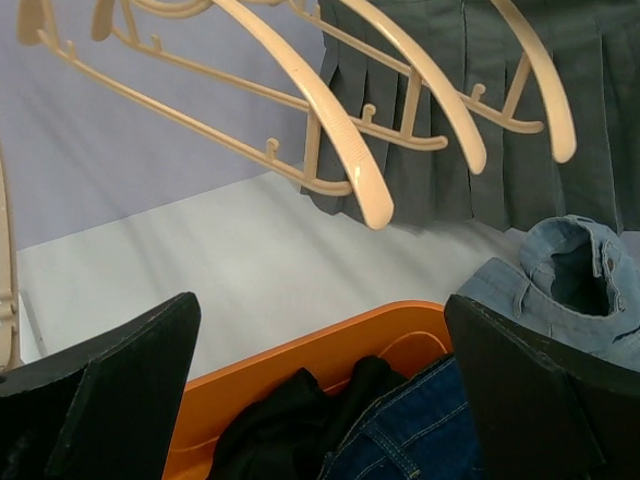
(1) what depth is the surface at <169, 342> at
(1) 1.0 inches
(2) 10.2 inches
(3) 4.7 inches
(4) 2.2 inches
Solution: 3
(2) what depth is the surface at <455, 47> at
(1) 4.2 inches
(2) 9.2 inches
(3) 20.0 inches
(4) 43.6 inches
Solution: 3
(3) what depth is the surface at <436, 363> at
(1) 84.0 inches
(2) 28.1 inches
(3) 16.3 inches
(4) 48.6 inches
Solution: 3
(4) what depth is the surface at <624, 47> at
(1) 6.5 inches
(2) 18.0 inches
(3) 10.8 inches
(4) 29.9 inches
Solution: 2
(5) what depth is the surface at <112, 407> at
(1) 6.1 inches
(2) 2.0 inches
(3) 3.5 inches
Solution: 3
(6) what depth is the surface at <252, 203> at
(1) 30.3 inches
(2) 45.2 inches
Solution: 1
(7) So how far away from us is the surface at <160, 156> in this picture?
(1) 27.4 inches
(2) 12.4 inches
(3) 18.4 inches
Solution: 1
